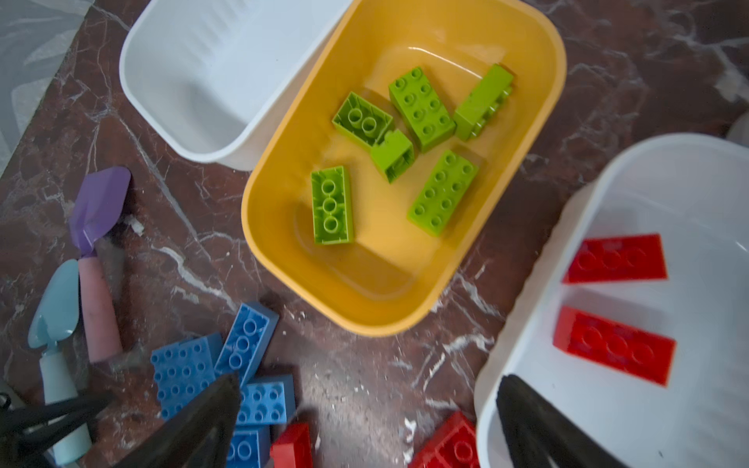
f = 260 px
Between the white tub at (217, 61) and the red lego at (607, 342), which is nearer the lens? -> It looks like the red lego is nearer.
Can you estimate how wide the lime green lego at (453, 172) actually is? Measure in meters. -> Maybe 0.030m.
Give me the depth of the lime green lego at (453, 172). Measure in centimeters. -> I'd say 22.2cm.
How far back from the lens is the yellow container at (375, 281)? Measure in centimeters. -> Around 24.3cm.
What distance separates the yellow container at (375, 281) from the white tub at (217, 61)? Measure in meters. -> About 0.291m, straight-line.
